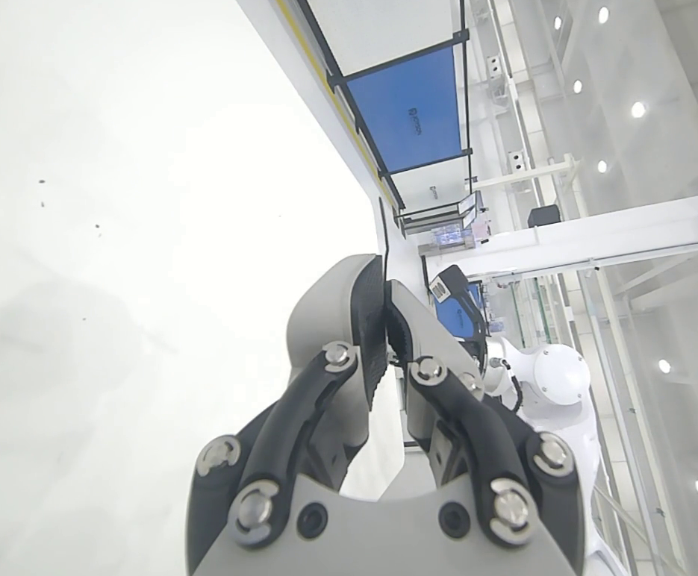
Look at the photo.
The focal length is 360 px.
distance from camera to the surface at (662, 25)?
(A) 9.4ft (B) 5.5ft
(A) 9.4ft
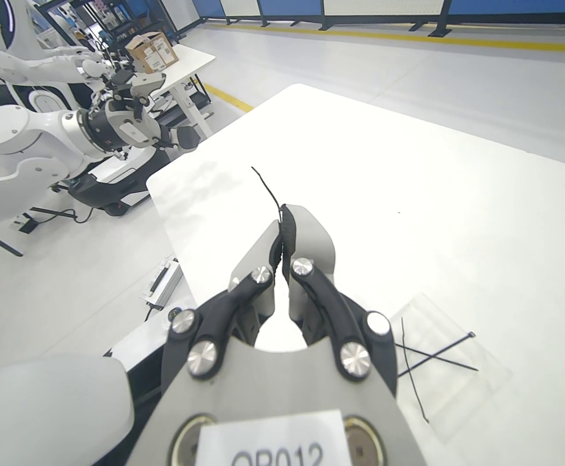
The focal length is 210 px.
distance from camera to the surface at (403, 312)?
(A) 0.9ft (B) 0.4ft
(A) 0.9ft
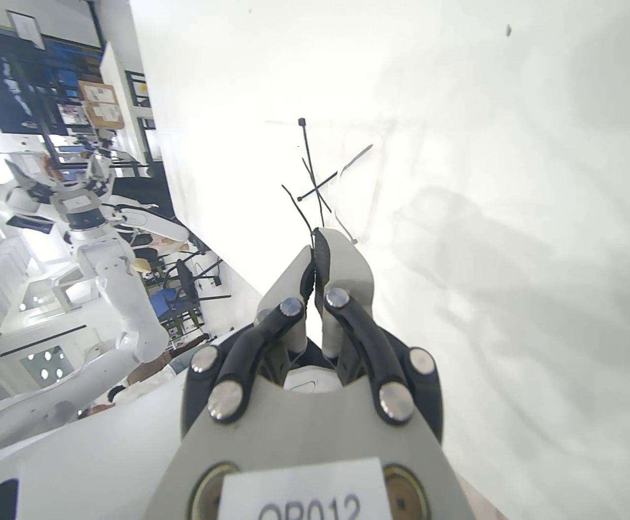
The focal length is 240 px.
distance from camera to the surface at (480, 278)?
(A) 0.4ft (B) 1.6ft (C) 0.9ft
(A) 0.4ft
